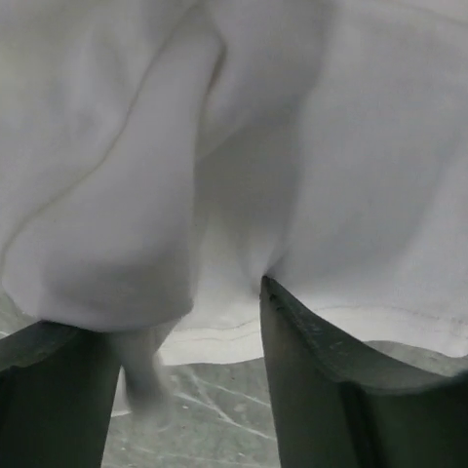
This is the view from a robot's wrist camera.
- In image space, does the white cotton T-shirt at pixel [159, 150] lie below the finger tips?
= no
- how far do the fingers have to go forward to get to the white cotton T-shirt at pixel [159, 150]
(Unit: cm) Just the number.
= 0.8
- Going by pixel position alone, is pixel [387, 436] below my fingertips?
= yes
